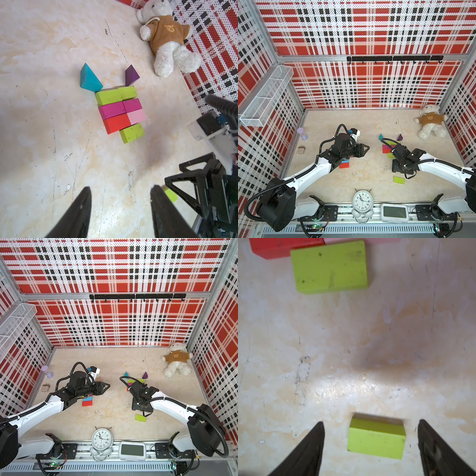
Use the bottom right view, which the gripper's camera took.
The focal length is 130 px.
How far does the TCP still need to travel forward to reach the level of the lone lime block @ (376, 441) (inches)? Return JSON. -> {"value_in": 1.0}
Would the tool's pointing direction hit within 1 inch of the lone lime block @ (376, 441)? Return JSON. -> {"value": false}
